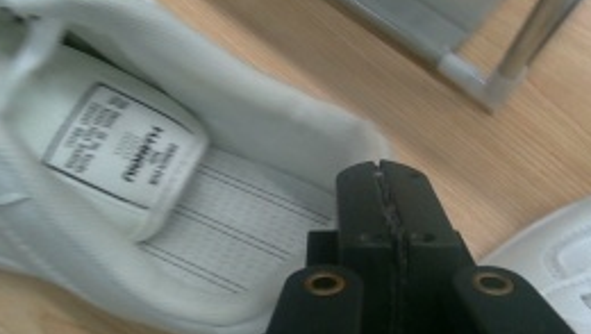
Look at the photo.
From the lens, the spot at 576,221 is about 6.4in away.
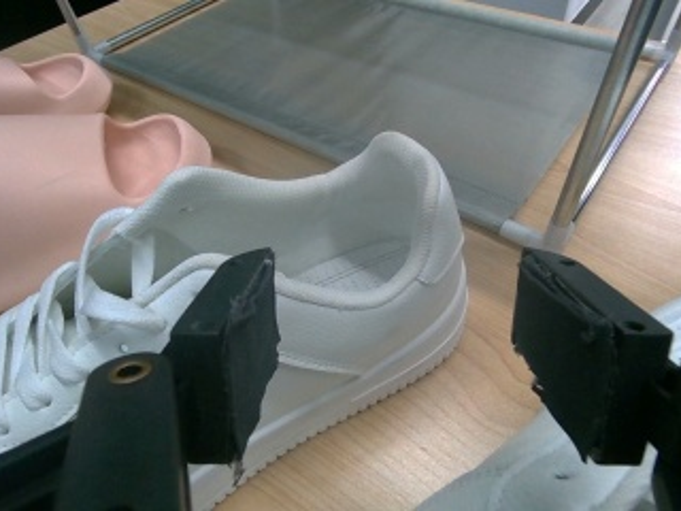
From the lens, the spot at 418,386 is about 8.7in away.
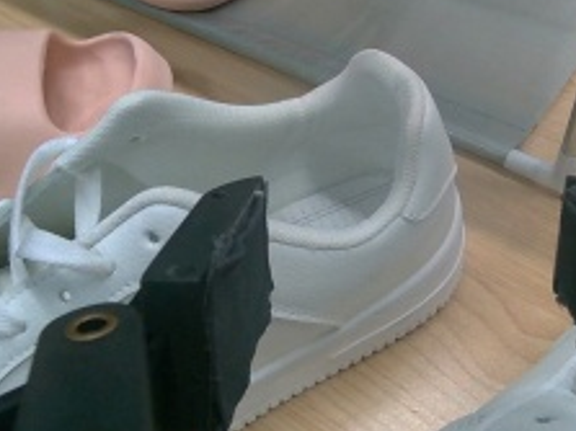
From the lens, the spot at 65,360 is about 2.6in away.
